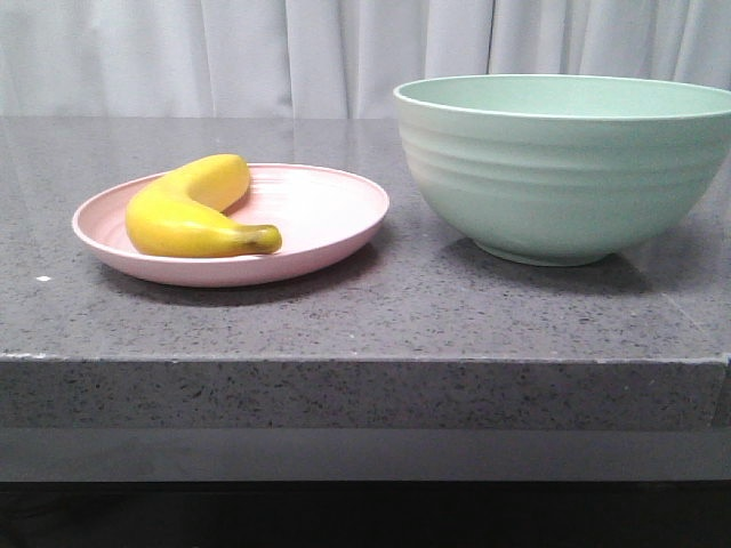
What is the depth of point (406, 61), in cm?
81.7
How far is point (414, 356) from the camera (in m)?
0.253
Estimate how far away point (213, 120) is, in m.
0.842
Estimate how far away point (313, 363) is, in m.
0.253
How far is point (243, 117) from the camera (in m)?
0.837
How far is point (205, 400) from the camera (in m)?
0.260
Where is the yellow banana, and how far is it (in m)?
(182, 214), 0.285 m
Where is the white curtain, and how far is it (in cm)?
(59, 58), 80.5 cm
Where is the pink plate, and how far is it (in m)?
(323, 211), 0.429 m
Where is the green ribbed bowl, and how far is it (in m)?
(535, 170), 0.270 m
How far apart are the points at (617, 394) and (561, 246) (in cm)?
8.2
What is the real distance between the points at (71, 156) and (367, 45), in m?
0.479
